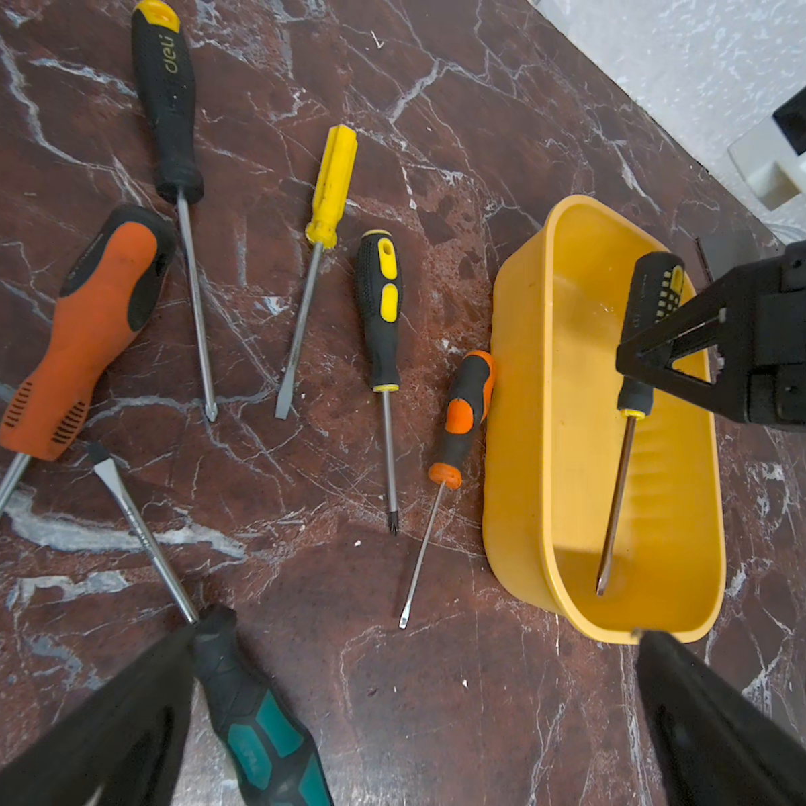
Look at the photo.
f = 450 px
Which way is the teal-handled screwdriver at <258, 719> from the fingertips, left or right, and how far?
5.9 centimeters to the left
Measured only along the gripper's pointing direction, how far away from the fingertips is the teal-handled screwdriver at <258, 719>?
approx. 4.1 centimeters
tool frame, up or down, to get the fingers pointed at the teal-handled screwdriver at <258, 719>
down
